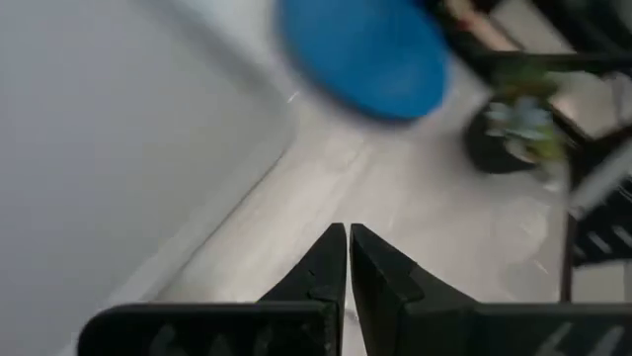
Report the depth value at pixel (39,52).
approx. 22.8 cm
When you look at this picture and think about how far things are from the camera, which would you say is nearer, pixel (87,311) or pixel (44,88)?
pixel (87,311)
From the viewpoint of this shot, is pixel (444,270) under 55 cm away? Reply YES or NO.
YES
